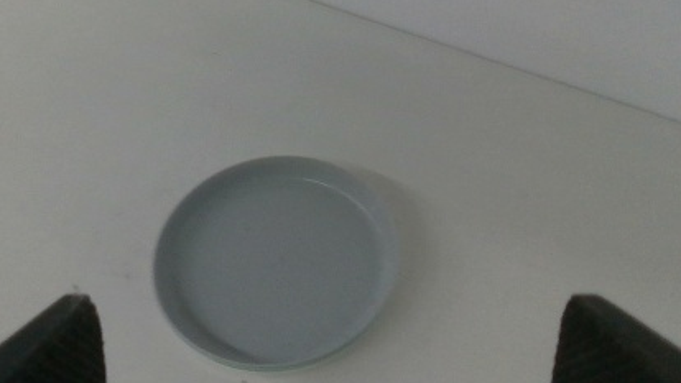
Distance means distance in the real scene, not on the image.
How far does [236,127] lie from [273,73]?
78mm

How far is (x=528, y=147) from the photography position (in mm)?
655

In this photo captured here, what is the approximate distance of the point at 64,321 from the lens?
10.2 cm

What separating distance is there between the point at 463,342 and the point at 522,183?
15.8 cm

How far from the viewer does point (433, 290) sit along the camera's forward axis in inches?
22.39

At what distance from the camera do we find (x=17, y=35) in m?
0.765

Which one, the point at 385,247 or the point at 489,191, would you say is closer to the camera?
the point at 385,247

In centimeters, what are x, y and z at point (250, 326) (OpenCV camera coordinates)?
(-6.6, 9.9, 54.4)

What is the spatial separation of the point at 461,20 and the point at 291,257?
0.284 metres

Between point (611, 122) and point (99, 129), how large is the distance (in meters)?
0.460

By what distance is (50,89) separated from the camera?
2.333 feet

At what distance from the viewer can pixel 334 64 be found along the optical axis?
725 millimetres

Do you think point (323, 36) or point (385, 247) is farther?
point (323, 36)

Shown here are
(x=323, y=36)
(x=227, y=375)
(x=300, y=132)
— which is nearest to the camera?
(x=227, y=375)

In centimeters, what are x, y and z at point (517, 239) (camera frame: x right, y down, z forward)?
(13.7, 3.7, 59.6)

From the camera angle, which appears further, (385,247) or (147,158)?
(147,158)

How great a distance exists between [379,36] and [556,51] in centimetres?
17.3

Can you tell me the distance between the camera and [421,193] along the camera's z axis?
0.625 m

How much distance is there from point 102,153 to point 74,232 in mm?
88

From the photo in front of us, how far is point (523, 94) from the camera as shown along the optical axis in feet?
2.279

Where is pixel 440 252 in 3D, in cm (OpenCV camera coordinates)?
(7.7, 4.7, 58.9)

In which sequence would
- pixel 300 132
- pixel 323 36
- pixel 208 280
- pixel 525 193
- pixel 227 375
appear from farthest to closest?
pixel 323 36 > pixel 300 132 > pixel 525 193 > pixel 208 280 > pixel 227 375

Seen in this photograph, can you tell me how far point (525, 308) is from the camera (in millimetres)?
558
